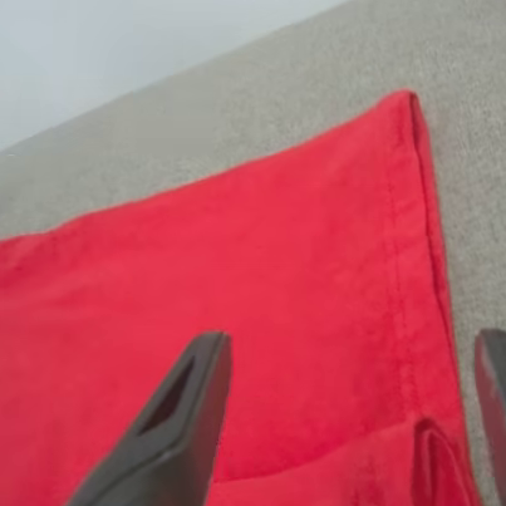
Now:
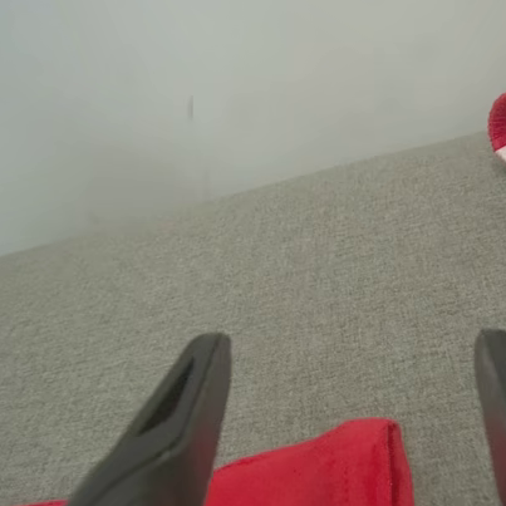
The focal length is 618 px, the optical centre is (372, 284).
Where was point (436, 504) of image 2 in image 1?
[445, 141]
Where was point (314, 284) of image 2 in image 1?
[363, 49]
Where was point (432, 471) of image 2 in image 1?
[443, 127]
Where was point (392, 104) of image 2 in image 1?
out of view
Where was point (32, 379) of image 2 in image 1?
[172, 136]
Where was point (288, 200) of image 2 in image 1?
[341, 6]
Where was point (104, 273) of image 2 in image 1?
[210, 74]
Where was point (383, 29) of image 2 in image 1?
out of view
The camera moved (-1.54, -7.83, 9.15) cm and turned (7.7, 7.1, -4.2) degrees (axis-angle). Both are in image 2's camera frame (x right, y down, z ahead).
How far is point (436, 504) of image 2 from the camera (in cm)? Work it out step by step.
Match in image 1: (445, 141)
Lens distortion: small
Corrected for the turn = (445, 141) rotated by (-7.7, -7.1, 4.2) degrees = (374, 230)
Parallax in y = 230 - 504 = -274 px
Pixels from centre = 230 - 284 = -54 px
Depth = (focal length * move down - pixels from centre * move ahead) / parallax = (618 * (-7.83) - (-54) * 9.15) / (-274) = (-4838.94 - (-494.1)) / (-274) = -4344.84 / (-274) = 15.9 cm
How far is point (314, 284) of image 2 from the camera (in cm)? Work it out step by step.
Match in image 1: (363, 49)
Lens distortion: small
Corrected for the turn = (363, 49) rotated by (-7.7, -7.1, 4.2) degrees = (302, 136)
Parallax in y = 136 - 284 = -148 px
Pixels from centre = 136 - 284 = -148 px
Depth = (focal length * move down - pixels from centre * move ahead) / parallax = (618 * (-7.83) - (-148) * 9.15) / (-148) = (-4838.94 - (-1354.2)) / (-148) = -3484.74 / (-148) = 23.5 cm
